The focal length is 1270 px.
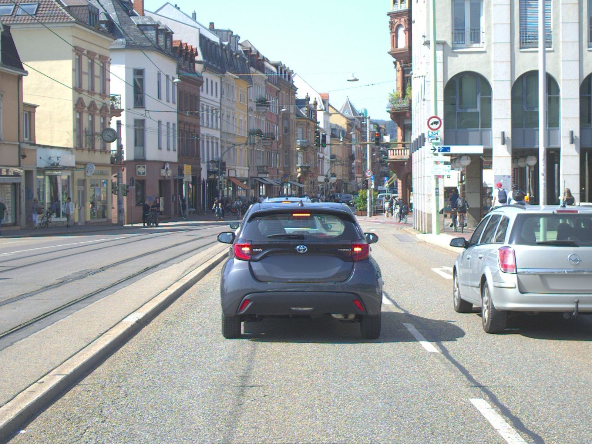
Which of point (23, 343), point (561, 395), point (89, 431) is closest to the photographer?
point (89, 431)

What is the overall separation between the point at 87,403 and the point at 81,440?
4.84ft

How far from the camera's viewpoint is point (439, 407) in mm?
9397

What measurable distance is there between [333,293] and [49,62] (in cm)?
6514

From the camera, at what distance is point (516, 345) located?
13624 mm

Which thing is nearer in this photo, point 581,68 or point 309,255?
point 309,255

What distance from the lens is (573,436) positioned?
27.1ft

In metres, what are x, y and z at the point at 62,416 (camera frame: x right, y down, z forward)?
(-1.62, 1.34, 8.78)

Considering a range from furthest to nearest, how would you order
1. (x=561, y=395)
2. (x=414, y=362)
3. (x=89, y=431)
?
(x=414, y=362) > (x=561, y=395) > (x=89, y=431)

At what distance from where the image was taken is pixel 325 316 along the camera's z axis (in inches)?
532

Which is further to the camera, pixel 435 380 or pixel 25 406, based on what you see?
pixel 435 380

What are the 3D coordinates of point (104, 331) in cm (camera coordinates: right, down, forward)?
(-207, 118, 1370)

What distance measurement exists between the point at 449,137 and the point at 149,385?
40505mm

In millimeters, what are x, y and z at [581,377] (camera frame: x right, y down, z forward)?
(2490, 1344, 11058)

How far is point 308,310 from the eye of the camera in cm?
1321

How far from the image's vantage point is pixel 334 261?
523 inches

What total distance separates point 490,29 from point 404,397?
5138 cm

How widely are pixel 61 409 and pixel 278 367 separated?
286 cm

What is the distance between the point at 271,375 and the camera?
36.0 feet

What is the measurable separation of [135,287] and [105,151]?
2361 inches

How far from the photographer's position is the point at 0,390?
954 cm

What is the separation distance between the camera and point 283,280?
13229mm

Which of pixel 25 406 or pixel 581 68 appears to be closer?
pixel 25 406
